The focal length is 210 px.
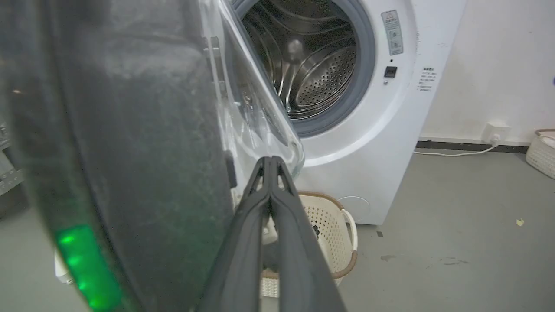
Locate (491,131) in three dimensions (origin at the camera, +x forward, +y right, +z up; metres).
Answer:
(0.960, 1.026, 0.098)

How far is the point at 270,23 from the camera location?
28.42 inches

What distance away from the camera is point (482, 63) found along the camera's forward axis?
2.751 feet

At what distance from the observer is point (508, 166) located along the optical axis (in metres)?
0.928

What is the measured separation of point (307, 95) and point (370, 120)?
366 millimetres

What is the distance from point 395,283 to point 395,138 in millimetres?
375

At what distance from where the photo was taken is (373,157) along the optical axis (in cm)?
52.1

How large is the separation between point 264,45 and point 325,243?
2.254 ft

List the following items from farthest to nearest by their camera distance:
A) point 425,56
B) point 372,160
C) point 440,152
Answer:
1. point 440,152
2. point 372,160
3. point 425,56

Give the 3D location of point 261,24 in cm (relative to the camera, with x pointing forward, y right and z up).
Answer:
(72.6, -5.1, 44.1)

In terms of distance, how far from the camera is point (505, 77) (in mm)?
857

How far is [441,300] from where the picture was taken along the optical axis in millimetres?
494

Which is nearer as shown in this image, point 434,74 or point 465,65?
point 434,74

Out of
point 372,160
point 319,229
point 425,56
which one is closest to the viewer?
point 425,56

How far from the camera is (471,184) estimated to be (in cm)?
84.0

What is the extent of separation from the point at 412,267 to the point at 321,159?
394 mm

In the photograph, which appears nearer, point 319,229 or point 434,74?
point 434,74

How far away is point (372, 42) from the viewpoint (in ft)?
1.331

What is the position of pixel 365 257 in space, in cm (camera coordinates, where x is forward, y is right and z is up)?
(59.4, 25.3, -30.2)

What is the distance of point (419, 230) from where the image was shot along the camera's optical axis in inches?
26.23

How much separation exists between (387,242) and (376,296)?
17.6cm

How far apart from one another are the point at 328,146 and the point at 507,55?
0.952 meters
